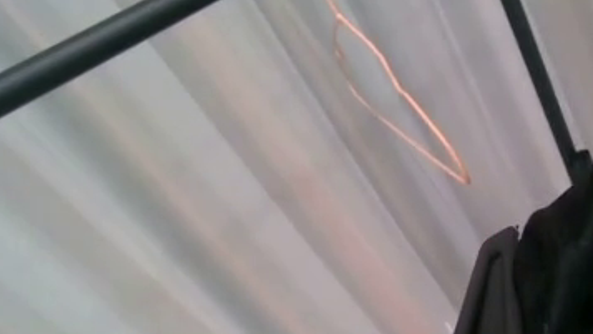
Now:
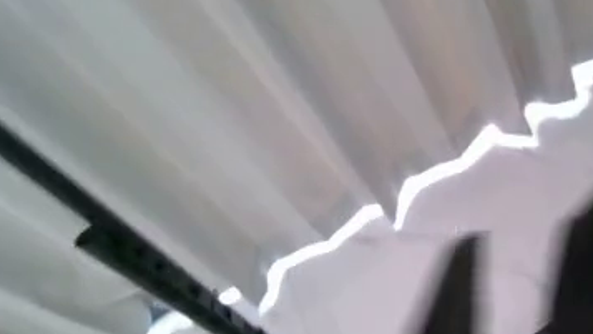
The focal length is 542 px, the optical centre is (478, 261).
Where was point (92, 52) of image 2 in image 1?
out of view
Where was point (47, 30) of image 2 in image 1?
out of view
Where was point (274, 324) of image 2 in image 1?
out of view
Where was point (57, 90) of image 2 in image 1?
out of view
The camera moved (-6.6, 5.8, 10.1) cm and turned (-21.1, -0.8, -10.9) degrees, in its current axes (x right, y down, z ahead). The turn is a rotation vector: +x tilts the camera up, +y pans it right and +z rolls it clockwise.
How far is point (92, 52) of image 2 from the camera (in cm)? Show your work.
In image 1: out of view, so can't triangulate
Depth by eye ≈ 92.5 cm
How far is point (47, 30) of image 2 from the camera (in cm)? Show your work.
In image 1: out of view, so can't triangulate
Depth by eye ≈ 87.2 cm
